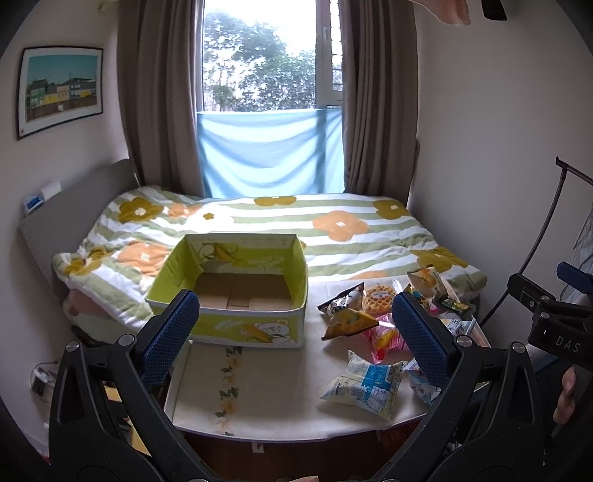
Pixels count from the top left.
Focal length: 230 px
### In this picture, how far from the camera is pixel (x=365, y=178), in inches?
61.5 inches from the camera.

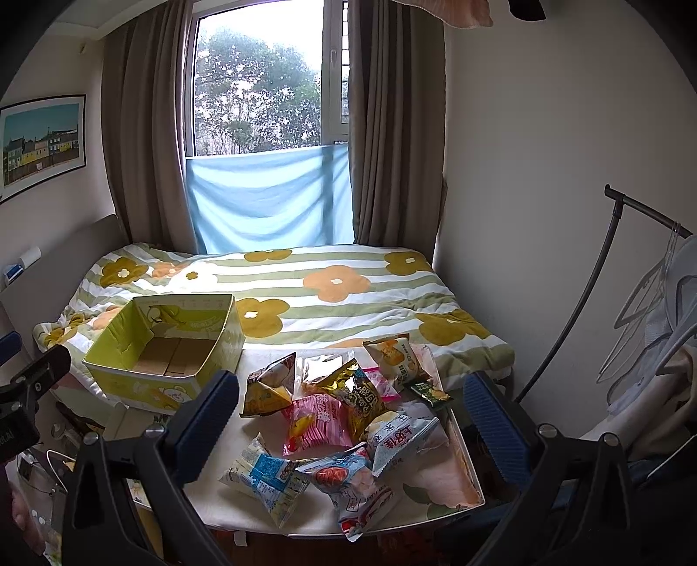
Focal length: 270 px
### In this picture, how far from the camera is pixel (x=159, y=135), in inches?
41.3 inches from the camera.

